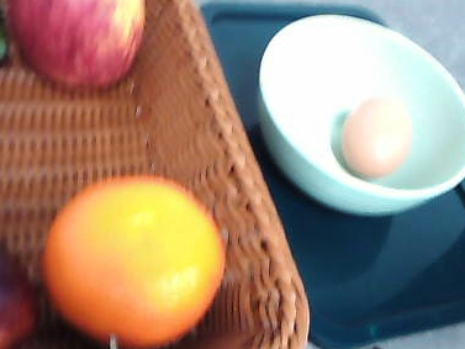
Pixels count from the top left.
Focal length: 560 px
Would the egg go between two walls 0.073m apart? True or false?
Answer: true
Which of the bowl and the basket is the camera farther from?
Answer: It would be the bowl.
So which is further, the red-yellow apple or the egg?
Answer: I think the egg.
